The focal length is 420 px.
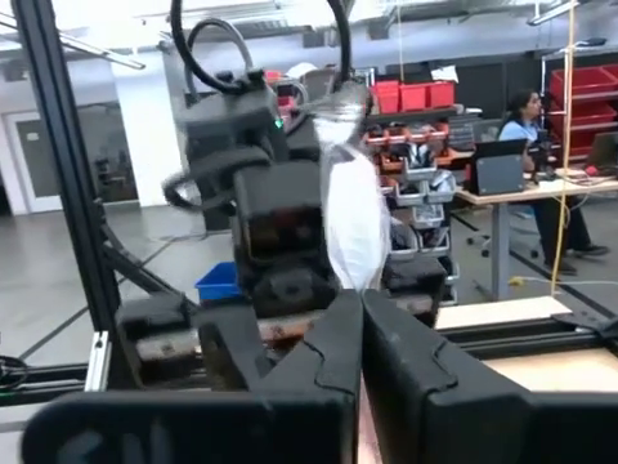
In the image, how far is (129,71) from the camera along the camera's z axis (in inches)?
187.61

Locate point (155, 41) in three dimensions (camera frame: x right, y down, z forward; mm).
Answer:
(-1707, -2112, 4635)

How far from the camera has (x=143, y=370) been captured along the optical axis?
0.735 ft

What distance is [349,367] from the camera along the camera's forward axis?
0.065 metres

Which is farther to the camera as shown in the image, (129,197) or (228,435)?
(129,197)

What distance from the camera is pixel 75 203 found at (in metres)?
0.553

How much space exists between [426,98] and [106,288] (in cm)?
189.1

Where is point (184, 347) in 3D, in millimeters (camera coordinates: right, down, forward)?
(-66, 62, 223)

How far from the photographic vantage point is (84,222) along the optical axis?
22.06 inches

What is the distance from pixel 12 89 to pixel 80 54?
85.4cm

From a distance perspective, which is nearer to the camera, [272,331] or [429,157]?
[272,331]

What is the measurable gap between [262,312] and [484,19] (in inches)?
206.73

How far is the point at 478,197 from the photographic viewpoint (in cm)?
207.4

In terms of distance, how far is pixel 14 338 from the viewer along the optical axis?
8.819 feet

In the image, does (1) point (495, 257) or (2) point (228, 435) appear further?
(1) point (495, 257)

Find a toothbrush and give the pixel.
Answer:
[352,221]

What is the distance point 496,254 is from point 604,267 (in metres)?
1.033

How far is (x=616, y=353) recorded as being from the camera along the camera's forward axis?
58.0cm
